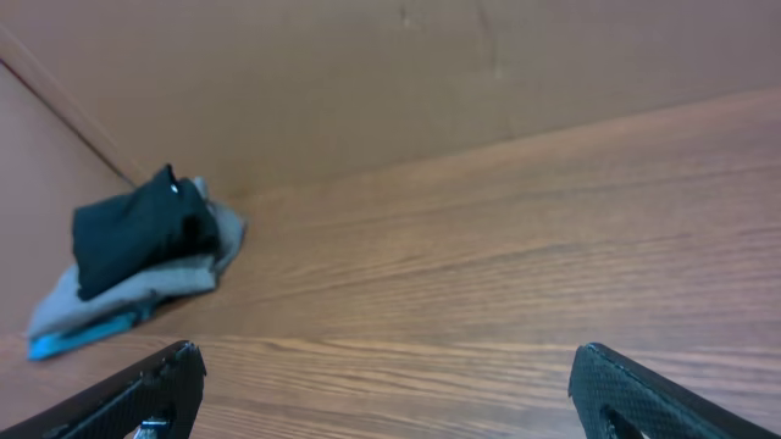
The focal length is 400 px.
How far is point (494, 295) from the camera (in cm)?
37.5
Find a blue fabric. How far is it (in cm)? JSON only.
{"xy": [55, 343], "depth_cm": 60.9}
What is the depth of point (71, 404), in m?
0.06
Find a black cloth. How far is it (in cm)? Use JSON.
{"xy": [150, 226], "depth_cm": 57.0}
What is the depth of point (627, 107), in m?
0.54
